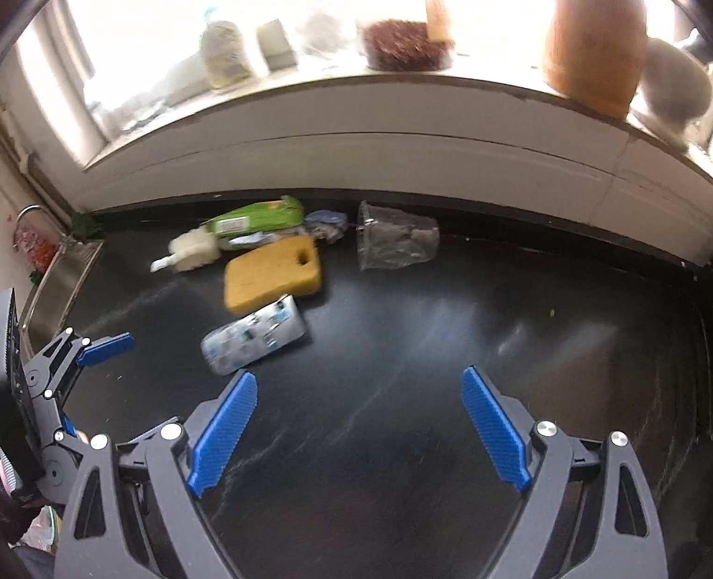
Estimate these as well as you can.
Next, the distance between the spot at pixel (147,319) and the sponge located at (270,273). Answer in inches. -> ~8.5 inches
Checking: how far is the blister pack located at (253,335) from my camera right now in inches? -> ~10.0 inches
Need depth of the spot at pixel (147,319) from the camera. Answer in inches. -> ~12.4 inches
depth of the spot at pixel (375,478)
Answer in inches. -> ~7.5 inches
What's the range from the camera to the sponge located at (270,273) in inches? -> ~10.8 inches
